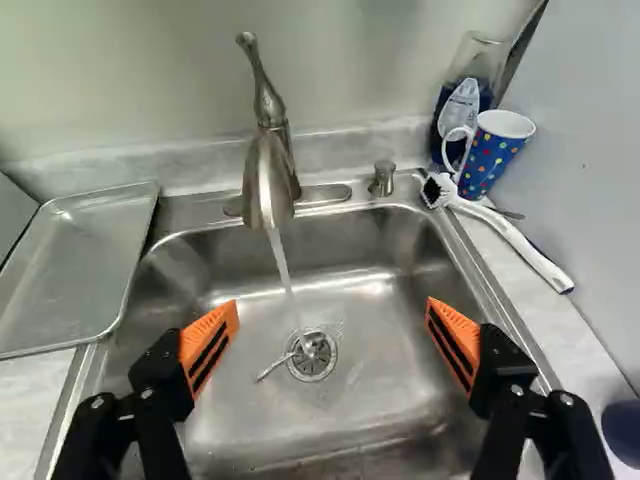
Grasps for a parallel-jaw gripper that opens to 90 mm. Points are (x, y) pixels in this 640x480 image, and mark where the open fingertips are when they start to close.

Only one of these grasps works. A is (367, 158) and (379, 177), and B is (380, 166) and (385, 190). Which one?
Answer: B

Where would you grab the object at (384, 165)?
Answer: [[367, 176], [398, 180]]

